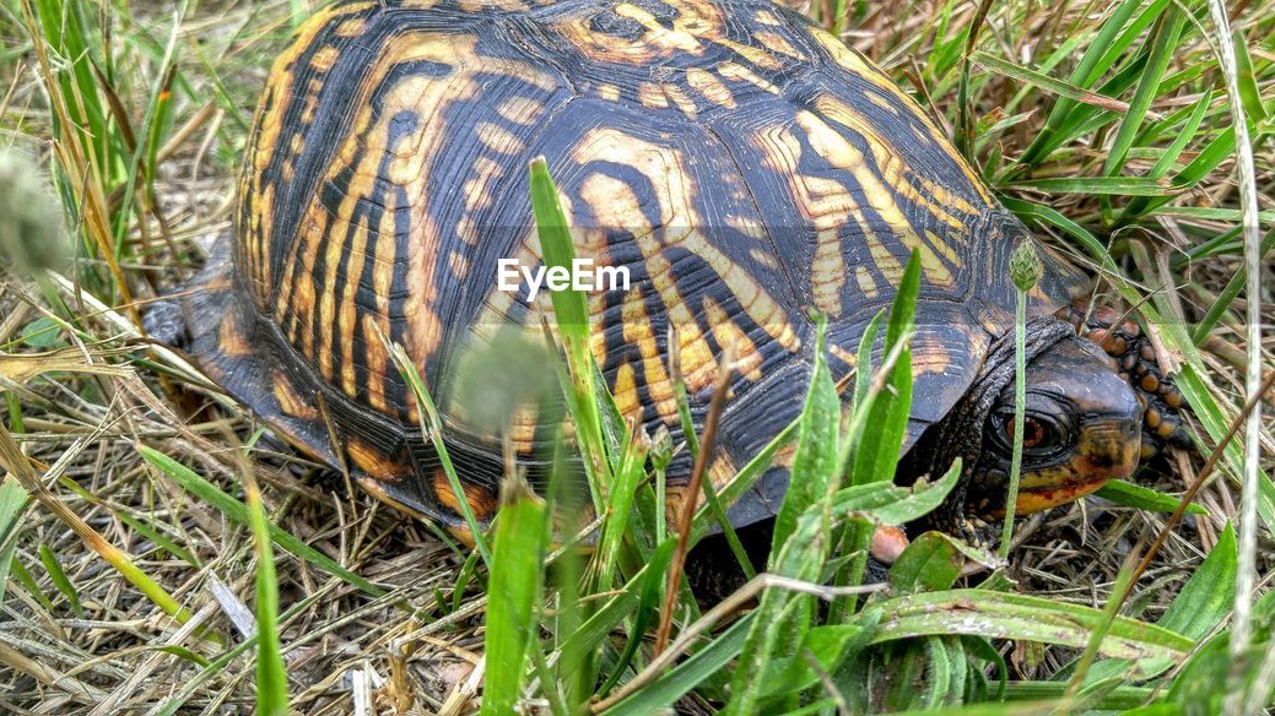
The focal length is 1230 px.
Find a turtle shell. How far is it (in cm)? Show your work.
Pixel: (639, 183)
Opposite edges: (219, 245), (1073, 270)
Size in the image = √((1073 - 219)² + (270 - 245)²) = 854 px
Actual size ≈ 13.0 cm
Depth = focal length × actual size / size in the image = 1230 × 13.0 / 854 = 18.7 cm
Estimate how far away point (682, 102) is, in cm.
18.1
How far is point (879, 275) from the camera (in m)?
0.18
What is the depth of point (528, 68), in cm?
18.7
